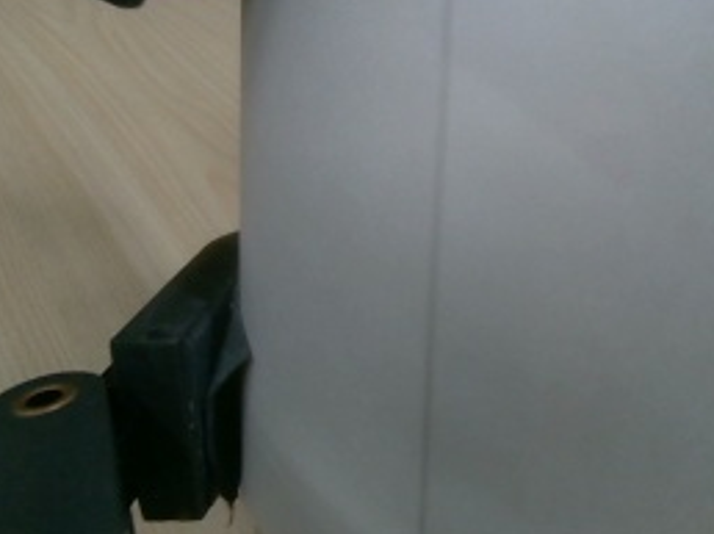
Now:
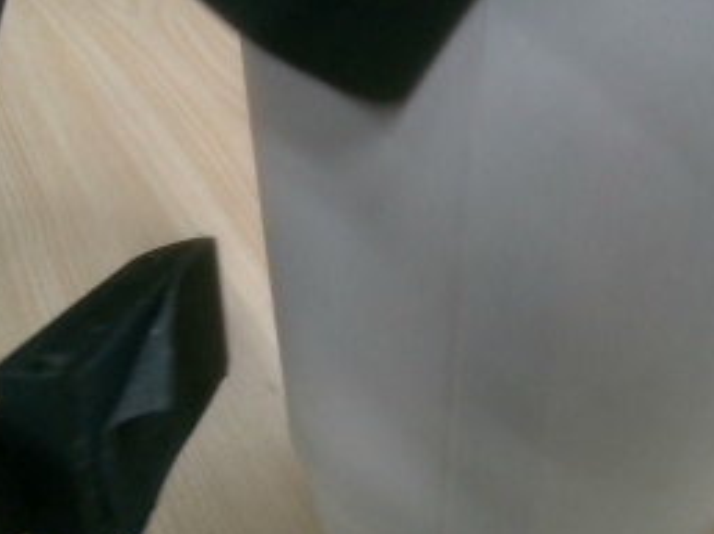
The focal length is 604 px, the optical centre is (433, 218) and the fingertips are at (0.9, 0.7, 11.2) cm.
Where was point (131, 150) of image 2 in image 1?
[63, 152]
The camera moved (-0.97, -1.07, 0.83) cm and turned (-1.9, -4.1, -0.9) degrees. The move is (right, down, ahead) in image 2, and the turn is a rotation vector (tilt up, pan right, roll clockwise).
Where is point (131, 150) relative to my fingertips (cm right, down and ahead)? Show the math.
Match in image 1: (63, 152)
Lens distortion: small
With the camera's turn undone = (63, 152) rotated by (1.9, 4.1, 0.9) degrees = (120, 129)
Shift in y = 129 - 150 = -21 px
Pixels from centre = 129 - 218 = -89 px
Depth = (focal length * move down - pixels from centre * move ahead) / shift = (604 * (-1.07) - (-89) * 0.83) / (-21) = (-646.28 - (-73.87)) / (-21) = -572.41 / (-21) = 27.3 cm
Right of the camera = (x - centre x) * depth / focal length = (131 - 433) * 27.3 / 604 = -13.7 cm
Down from the camera = (y - centre y) * depth / focal length = (150 - 218) * 27.3 / 604 = -3.1 cm
From the fingertips = (right, down, depth) - fingertips = (-13.7, -3.1, 27.3) - (0.9, 0.7, 11.2) = (-14.6, -3.8, 16.1) cm
Would the fingertips close on that exact spot? no
